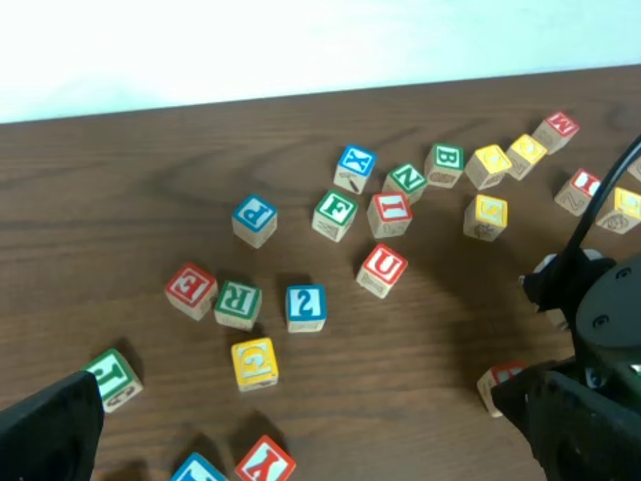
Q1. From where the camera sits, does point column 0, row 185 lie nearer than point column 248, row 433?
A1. nope

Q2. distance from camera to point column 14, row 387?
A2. 328 mm

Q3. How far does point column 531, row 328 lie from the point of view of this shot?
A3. 401 mm

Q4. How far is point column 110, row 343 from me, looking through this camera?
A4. 351 mm

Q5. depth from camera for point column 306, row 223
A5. 425 mm

